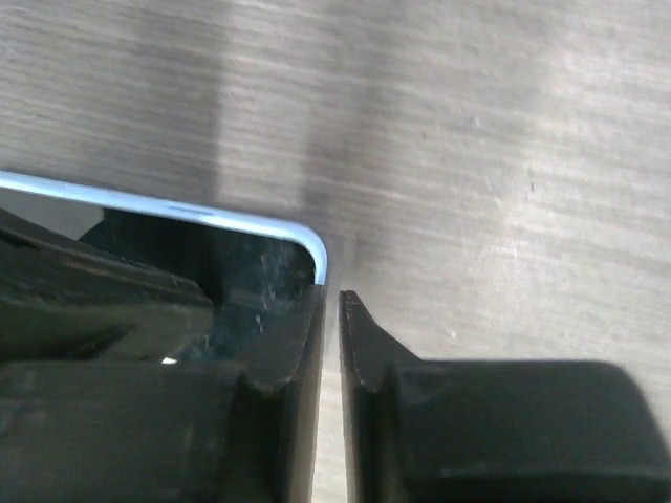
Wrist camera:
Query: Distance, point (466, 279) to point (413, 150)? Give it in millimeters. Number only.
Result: 53
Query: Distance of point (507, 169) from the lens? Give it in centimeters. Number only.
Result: 14.1
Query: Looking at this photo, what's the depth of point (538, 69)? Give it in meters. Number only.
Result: 0.129
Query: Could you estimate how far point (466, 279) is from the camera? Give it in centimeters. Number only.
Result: 15.7
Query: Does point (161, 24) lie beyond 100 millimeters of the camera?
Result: yes
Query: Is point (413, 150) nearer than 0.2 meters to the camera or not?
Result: yes
